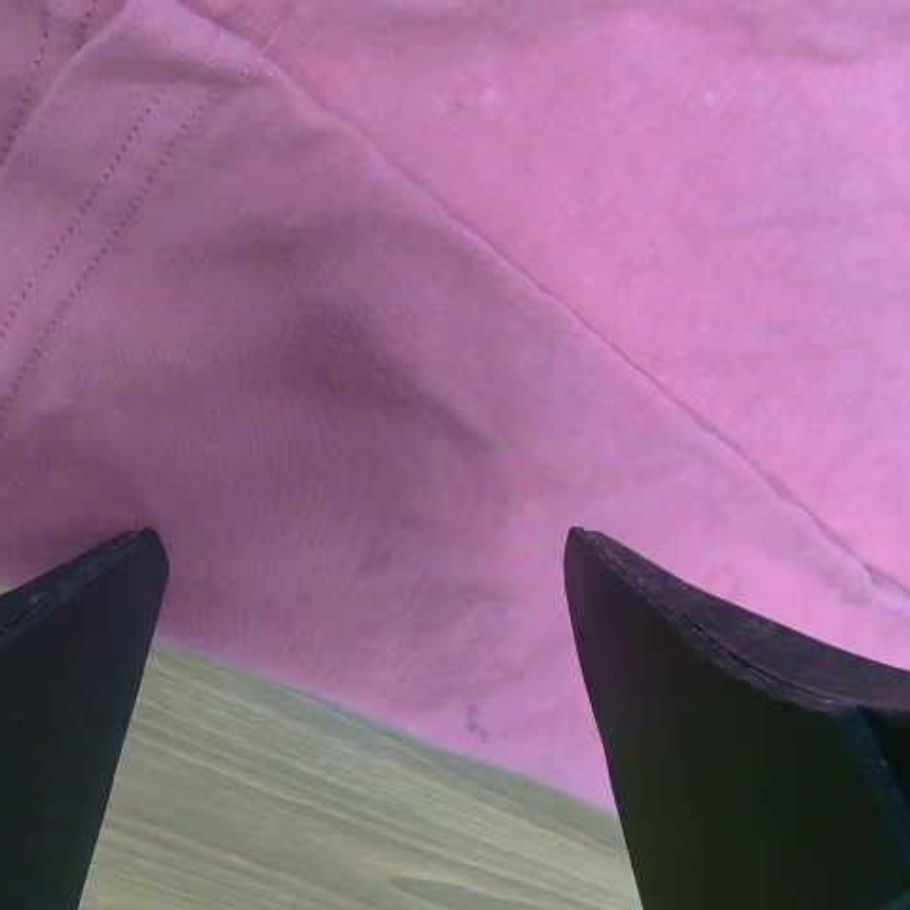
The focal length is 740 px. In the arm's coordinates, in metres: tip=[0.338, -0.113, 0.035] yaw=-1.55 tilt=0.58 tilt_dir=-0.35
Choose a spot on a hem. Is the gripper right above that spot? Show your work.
Hem: pixel (57, 285)
Where the gripper would land: (344, 505)
Offset right in the picture ≈ -0.054 m
Offset up in the picture ≈ 0.051 m
Picture right, in the arm's axes = (cos(yaw), sin(yaw)) = (cos(-1.55), sin(-1.55)) = (0.021, -1.000)
Picture up, in the arm's axes = (-sin(yaw), cos(yaw)) = (1.000, 0.021)
Move = offset right · picture right + offset up · picture up = -0.054 · (0.021, -1.000) + 0.051 · (1.000, 0.021) = (0.050, 0.055) m
Target = tip + move = (0.338, -0.113) + (0.050, 0.055) = (0.388, -0.058) m
Distance to move = √(0.050² + 0.055²) = 0.074 m
Lined up (within 0.02 m)? 0.074 ≥ 0.02, so no
